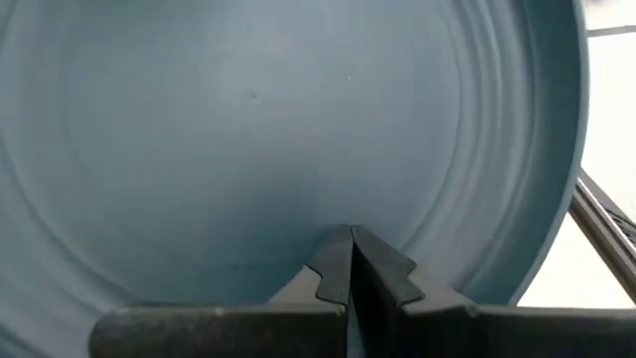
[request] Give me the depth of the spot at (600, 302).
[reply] Estimated at 0.316m.
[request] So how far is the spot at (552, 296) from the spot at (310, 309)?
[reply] Roughly 0.379m.
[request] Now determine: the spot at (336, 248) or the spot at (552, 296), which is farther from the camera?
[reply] The spot at (552, 296) is farther.
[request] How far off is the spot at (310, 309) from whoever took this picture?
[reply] I'd say 0.035m.
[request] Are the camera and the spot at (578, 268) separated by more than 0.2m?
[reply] yes
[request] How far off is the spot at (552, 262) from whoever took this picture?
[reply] 0.332m.
